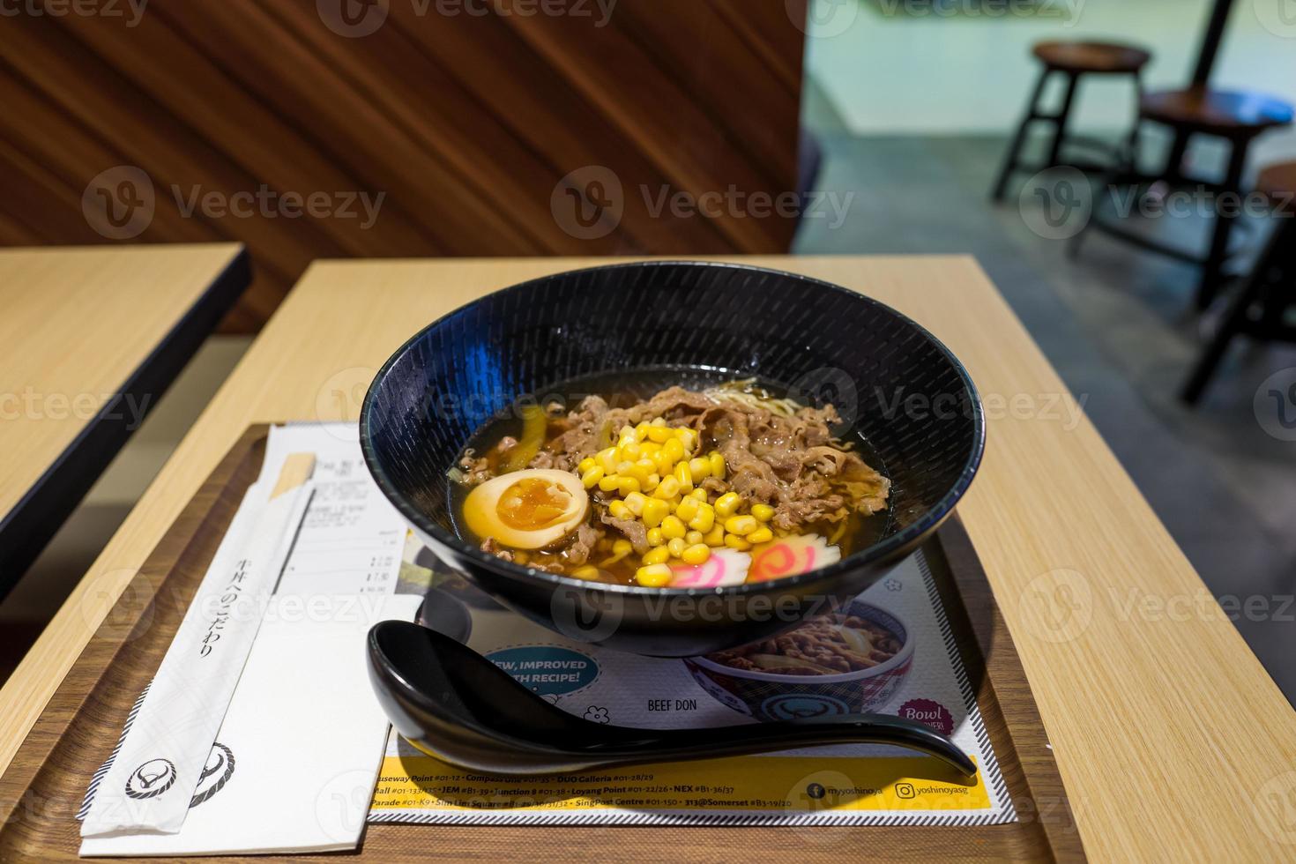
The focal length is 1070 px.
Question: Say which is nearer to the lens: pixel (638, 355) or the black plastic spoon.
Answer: the black plastic spoon

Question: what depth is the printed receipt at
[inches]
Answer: 16.9in

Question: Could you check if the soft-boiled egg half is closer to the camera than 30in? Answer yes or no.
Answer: yes

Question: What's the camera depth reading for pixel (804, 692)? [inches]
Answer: 13.8in

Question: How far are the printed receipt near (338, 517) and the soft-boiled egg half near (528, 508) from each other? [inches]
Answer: 3.9in

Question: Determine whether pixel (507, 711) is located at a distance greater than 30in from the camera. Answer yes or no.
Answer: no

